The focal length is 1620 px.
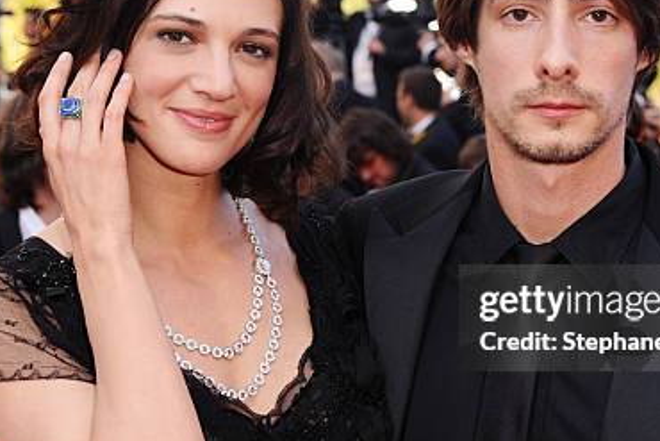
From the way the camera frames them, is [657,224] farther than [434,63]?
No

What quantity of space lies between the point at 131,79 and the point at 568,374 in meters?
0.80

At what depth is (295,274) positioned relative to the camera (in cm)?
286

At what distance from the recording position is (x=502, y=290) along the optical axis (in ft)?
8.51

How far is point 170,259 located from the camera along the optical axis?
2.72m

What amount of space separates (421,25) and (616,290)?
644cm

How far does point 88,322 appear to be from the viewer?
2369 mm

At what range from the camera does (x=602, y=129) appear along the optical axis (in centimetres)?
253

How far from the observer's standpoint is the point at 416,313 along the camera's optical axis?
8.55ft

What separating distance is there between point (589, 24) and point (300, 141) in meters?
0.56

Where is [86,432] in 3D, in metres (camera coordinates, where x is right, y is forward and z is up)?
(-0.35, 2.35, -0.31)

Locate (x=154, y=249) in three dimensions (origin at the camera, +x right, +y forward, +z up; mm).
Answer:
(-294, 2716, -48)

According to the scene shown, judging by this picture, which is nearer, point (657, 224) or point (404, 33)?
point (657, 224)

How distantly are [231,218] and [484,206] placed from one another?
463mm

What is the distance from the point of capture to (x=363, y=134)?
6.46 metres

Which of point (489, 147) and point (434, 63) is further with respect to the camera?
point (434, 63)

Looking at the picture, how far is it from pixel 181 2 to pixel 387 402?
0.71 meters

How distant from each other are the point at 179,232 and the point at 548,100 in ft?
2.20

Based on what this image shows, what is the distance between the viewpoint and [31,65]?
2655mm

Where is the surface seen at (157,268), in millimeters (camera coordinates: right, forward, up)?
(-286, 2689, -80)

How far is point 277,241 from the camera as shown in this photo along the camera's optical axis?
2915mm
